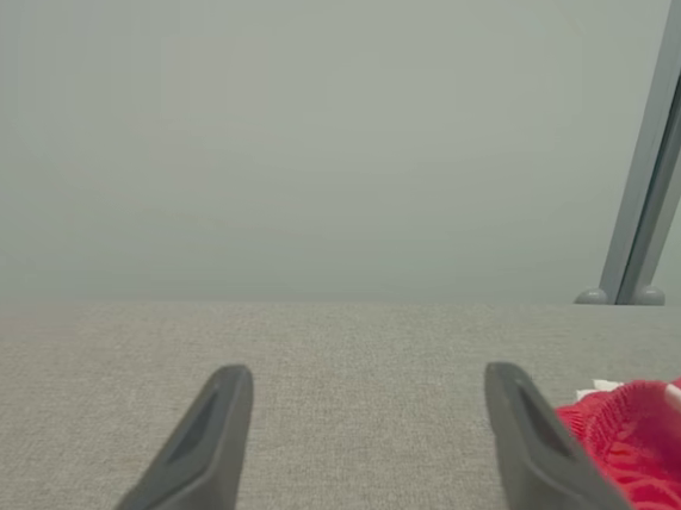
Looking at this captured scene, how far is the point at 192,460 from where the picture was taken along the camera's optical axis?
7.8 cm

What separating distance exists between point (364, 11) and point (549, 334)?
378 mm

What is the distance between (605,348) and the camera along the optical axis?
34.1 cm

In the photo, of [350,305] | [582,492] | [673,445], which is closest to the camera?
[582,492]

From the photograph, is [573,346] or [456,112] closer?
[573,346]

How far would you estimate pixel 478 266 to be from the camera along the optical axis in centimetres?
69.4

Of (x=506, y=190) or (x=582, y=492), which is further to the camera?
(x=506, y=190)

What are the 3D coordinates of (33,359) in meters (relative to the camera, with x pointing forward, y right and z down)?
(0.337, -0.174, 0.060)

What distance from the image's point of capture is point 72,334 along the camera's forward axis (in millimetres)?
366

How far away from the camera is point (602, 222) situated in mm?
675

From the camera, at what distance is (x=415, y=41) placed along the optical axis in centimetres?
60.0

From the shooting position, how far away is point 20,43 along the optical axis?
0.596 metres

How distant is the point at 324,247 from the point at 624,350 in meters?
0.398

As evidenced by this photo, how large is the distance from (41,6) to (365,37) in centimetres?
30.1

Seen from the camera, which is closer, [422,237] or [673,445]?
[673,445]

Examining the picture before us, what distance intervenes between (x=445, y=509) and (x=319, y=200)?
0.474m

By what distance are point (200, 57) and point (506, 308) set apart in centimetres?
39.3

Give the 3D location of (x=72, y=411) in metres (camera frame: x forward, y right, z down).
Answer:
(0.285, -0.131, 0.077)

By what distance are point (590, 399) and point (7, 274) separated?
0.665 metres

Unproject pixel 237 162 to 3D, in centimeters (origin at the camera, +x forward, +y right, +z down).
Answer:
(64.5, -10.7, -9.5)

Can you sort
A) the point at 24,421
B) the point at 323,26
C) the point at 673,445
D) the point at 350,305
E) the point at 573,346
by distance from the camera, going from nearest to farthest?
the point at 673,445, the point at 24,421, the point at 573,346, the point at 350,305, the point at 323,26

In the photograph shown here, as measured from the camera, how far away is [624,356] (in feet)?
1.078

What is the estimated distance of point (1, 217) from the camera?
0.661 meters
